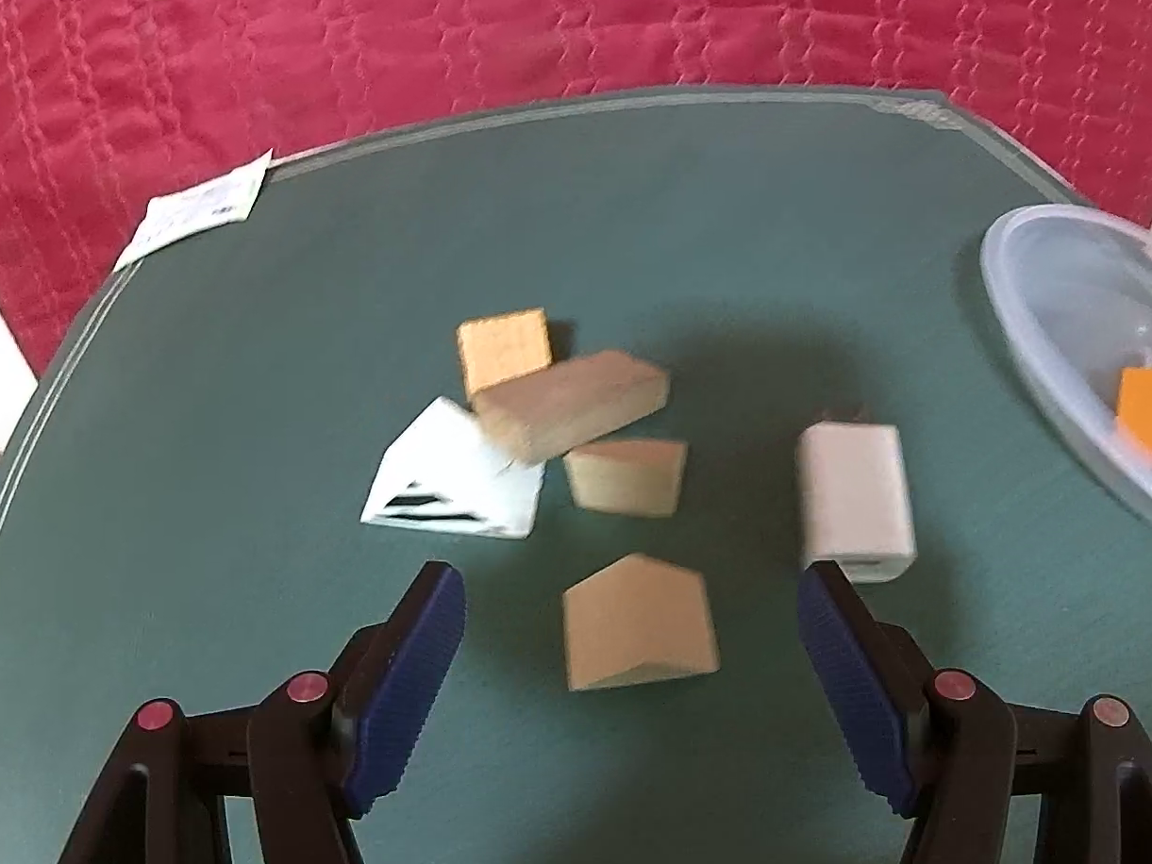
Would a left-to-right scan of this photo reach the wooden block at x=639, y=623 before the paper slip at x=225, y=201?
no
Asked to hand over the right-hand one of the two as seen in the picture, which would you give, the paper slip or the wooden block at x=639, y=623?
the wooden block
